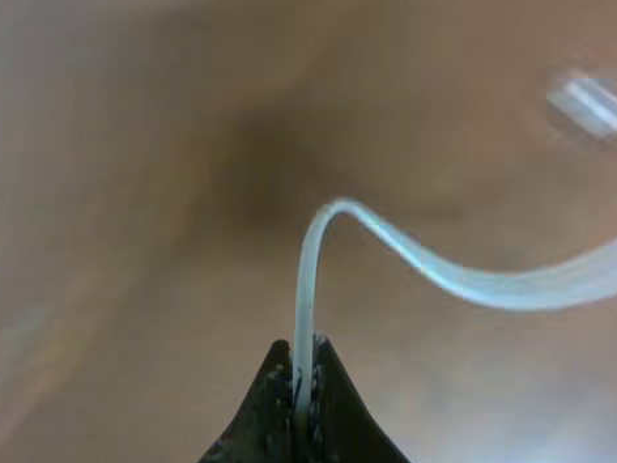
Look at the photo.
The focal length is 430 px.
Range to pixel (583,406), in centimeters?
20.9 cm
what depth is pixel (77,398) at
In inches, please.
9.9 in
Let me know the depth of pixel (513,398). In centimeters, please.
21.4 cm
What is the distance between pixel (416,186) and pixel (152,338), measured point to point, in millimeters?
180 mm
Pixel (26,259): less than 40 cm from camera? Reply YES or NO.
YES
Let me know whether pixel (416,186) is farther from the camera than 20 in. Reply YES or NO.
NO
